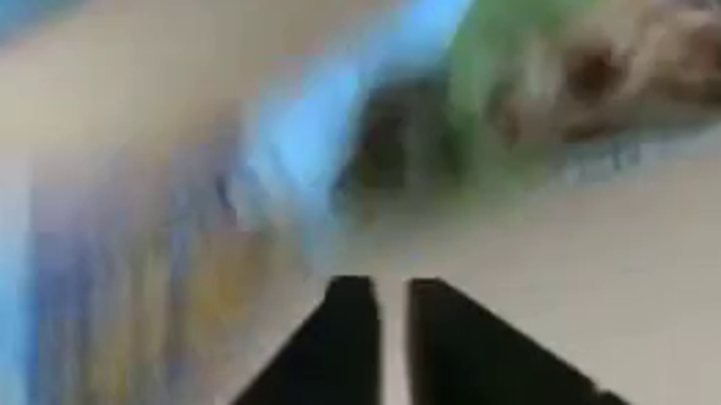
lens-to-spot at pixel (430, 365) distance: 9 cm
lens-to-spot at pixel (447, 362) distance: 9 cm
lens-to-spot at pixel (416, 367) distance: 10 cm
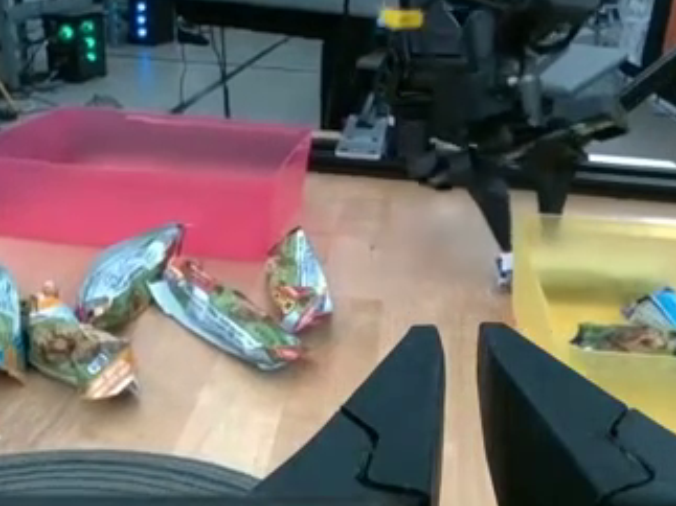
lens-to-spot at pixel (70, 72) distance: 389 cm
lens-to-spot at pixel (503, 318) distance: 49 cm
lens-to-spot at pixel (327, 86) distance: 120 cm
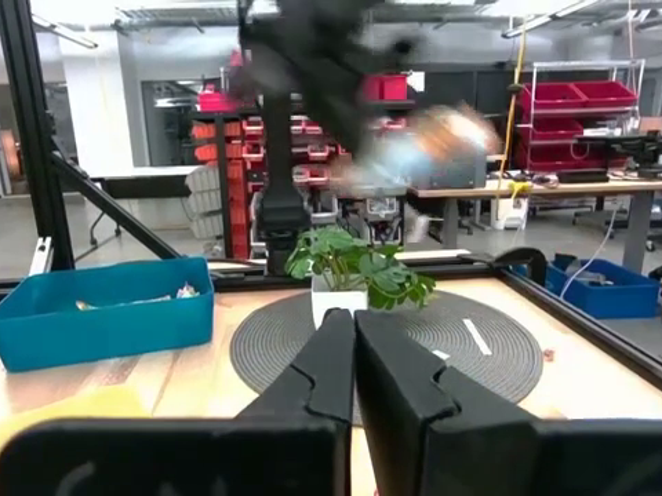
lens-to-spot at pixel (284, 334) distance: 57 cm
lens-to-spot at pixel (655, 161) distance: 309 cm
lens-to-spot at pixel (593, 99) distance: 360 cm
